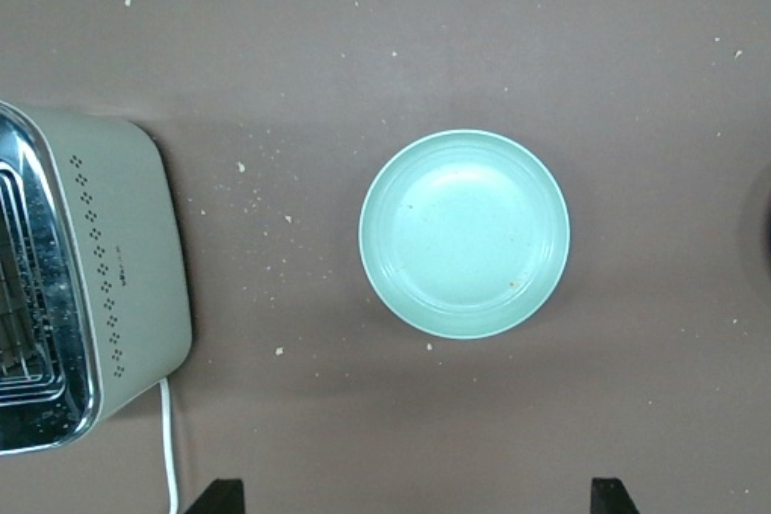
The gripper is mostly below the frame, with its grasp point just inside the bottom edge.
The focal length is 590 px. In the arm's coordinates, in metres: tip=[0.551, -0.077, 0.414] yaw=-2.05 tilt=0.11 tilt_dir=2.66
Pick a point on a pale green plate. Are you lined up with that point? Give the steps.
Pale green plate: at (466, 235)
Spot straight below the gripper: (446, 251)
Error right in the picture ≈ 0.019 m
Error up in the picture ≈ 0.015 m
Picture right, in the arm's axes = (cos(yaw), sin(yaw)) = (cos(-2.05), sin(-2.05)) = (-0.461, -0.887)
Picture up, in the arm's axes = (-sin(yaw), cos(yaw)) = (0.887, -0.461)
Move = error right × picture right + error up × picture up = 0.019 × (-0.461, -0.887) + 0.015 × (0.887, -0.461) = (0.005, -0.024) m
Target = tip + move = (0.551, -0.077) + (0.005, -0.024) = (0.556, -0.101) m
Length of the move = √(0.005² + (-0.024)²) = 0.025 m
Lined up (within 0.02 m)? 0.025 ≥ 0.02, so no
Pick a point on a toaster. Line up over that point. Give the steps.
Toaster: at (121, 265)
Spot straight below the gripper: (446, 251)
Error right in the picture ≈ -0.249 m
Error up in the picture ≈ 0.014 m, after correcting for the viewing angle (in raw pixels, the point is below the landing spot)
Picture right, in the arm's axes = (cos(yaw), sin(yaw)) = (cos(-2.05), sin(-2.05)) = (-0.461, -0.887)
Picture up, in the arm's axes = (-sin(yaw), cos(yaw)) = (0.887, -0.461)
Move = error right × picture right + error up × picture up = -0.249 × (-0.461, -0.887) + 0.014 × (0.887, -0.461) = (0.127, 0.214) m
Target = tip + move = (0.551, -0.077) + (0.127, 0.214) = (0.678, 0.137) m
Length of the move = √(0.127² + 0.214²) = 0.249 m
Lined up before moving (within 0.02 m)? 0.249 ≥ 0.02, so no
